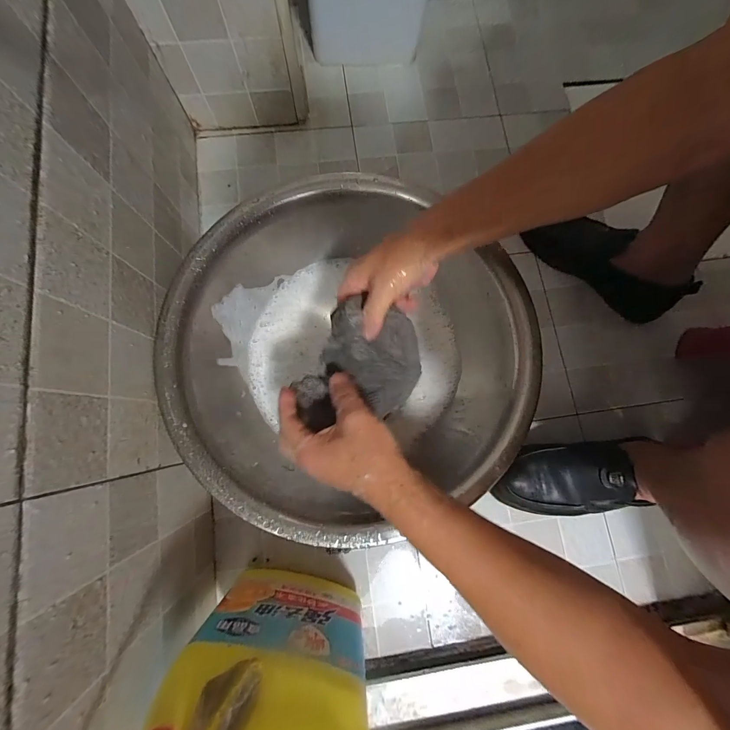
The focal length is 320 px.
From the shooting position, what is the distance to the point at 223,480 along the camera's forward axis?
1.165 ft

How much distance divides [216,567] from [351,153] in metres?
0.752

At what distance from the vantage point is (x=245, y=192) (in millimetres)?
577

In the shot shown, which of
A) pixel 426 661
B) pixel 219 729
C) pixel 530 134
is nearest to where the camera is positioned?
pixel 219 729

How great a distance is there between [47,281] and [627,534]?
77.6cm

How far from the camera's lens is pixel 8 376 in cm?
21.6

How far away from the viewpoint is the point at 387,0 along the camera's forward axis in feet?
2.409

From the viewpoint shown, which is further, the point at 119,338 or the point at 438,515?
the point at 119,338

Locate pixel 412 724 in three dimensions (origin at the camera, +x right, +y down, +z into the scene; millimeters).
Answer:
(61, 459, 409)

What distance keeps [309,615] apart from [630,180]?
21.47 inches

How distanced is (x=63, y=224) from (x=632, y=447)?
0.672 metres

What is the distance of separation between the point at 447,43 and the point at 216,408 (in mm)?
846

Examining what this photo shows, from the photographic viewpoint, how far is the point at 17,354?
0.734 ft

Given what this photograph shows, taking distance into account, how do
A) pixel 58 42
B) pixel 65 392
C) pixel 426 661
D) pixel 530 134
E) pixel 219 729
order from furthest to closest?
1. pixel 530 134
2. pixel 426 661
3. pixel 58 42
4. pixel 65 392
5. pixel 219 729

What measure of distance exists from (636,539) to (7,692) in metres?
0.709

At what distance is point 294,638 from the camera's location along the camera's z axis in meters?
0.318

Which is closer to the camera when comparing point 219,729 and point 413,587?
point 219,729

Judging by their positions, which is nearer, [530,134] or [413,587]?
[413,587]

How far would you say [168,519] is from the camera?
368 mm

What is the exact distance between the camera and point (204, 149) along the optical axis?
0.608 m

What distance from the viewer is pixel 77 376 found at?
271mm

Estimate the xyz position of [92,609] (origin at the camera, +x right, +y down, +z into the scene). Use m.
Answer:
(-0.217, 0.195, 0.255)

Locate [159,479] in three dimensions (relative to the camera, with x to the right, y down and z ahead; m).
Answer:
(-0.233, 0.130, 0.363)
